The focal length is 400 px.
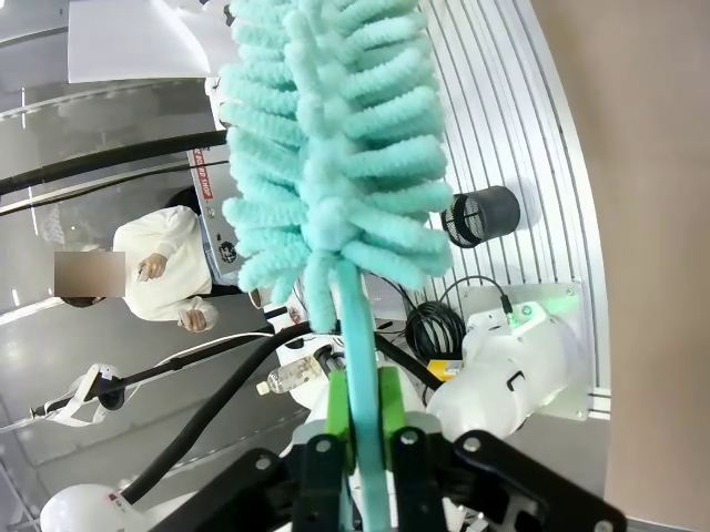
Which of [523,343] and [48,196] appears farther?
[48,196]

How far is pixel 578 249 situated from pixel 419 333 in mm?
400

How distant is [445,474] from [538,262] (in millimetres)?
556

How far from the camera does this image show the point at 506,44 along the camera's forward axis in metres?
0.507

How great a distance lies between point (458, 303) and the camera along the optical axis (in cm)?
74.2

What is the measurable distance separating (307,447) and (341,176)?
0.240ft

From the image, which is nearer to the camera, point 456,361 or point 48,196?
point 456,361

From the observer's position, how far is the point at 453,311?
0.757 m

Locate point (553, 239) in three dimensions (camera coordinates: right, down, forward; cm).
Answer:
(29.8, -5.1, 55.0)

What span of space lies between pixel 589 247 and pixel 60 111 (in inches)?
109.30

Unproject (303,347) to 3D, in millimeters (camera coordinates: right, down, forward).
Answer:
(-142, 204, 1092)

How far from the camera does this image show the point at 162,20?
71.2 cm

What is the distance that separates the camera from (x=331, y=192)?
10.6 cm

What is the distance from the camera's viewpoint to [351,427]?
0.113 m

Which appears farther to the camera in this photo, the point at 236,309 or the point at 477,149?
the point at 236,309

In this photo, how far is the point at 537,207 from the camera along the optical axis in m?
0.559

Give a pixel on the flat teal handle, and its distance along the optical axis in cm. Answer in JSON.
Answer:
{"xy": [361, 365], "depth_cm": 11.5}

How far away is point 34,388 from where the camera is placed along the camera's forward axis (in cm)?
173.6
